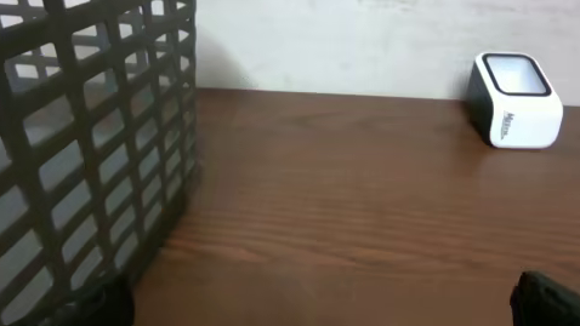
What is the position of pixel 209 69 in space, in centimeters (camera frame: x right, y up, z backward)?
(-12.2, 14.3, -60.9)

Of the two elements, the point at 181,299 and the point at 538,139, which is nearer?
the point at 181,299

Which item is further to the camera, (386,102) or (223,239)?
(386,102)

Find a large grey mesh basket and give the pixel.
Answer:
(51,119)

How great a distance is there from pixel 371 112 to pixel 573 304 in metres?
0.50

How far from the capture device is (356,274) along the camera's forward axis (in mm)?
315

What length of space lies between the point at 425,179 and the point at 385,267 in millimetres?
140

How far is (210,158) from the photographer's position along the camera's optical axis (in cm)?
46.1

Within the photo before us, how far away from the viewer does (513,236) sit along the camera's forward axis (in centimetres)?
34.6

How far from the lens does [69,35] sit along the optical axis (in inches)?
6.89

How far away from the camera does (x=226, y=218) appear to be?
1.225 ft

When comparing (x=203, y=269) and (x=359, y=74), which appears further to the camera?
(x=359, y=74)

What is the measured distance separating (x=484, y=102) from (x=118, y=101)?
16.85 inches

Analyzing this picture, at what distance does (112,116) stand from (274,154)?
25.7cm

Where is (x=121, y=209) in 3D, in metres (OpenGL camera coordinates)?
(-0.102, -0.028, -0.249)

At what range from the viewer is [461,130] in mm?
514

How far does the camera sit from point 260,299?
297 mm

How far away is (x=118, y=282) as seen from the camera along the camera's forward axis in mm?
95
